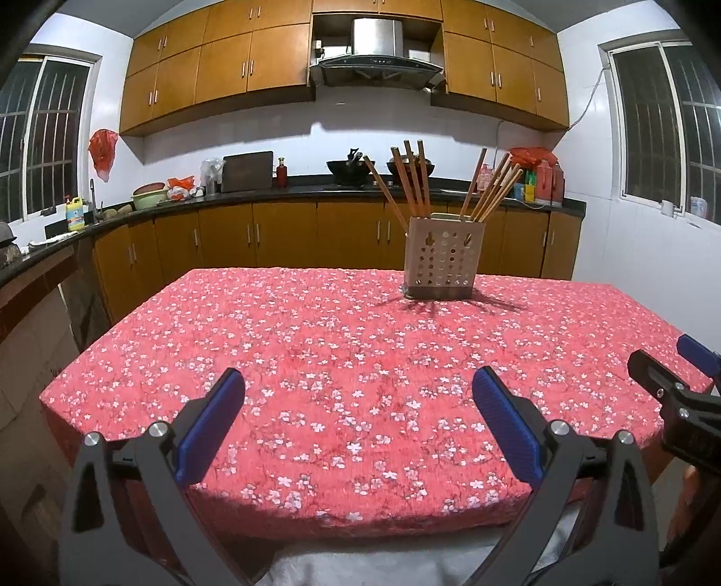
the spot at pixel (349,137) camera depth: 1.811 meters
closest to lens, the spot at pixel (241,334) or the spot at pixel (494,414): the spot at pixel (494,414)
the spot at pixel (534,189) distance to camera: 1.729 meters
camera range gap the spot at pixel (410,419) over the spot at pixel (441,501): 0.079 meters
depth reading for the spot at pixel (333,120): 1.756 meters
